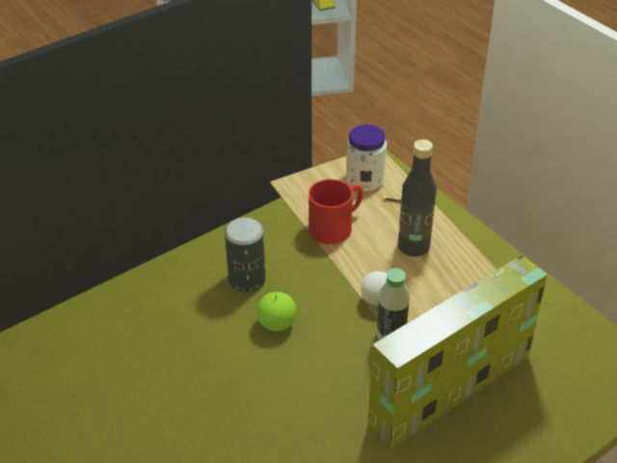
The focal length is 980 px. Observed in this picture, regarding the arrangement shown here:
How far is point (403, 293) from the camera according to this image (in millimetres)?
1559

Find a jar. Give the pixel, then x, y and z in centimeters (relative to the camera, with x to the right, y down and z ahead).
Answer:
(366, 157), at (11.0, -13.9, 185.1)

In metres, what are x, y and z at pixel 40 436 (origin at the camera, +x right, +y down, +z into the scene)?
(-0.409, 0.312, 1.497)

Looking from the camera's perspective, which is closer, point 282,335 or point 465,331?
point 465,331

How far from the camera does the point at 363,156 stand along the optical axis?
72.84 inches

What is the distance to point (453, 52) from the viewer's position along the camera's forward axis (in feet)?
12.024

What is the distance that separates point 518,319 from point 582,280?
68.1cm

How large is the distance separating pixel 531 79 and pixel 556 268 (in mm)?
443

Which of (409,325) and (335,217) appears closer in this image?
(409,325)

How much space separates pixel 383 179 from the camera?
1.916m

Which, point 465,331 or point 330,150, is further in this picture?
point 330,150

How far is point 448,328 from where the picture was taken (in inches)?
55.10

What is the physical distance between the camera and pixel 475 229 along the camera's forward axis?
183.5cm

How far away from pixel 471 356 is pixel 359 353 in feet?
0.708

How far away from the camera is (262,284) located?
5.650 feet

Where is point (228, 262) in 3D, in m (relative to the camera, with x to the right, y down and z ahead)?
(-0.136, 0.054, 1.685)

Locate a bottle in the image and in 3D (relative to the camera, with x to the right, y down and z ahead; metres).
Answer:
[392,304], at (0.134, 0.116, 1.561)

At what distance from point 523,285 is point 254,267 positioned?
466 mm

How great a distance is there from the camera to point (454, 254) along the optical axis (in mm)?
1785
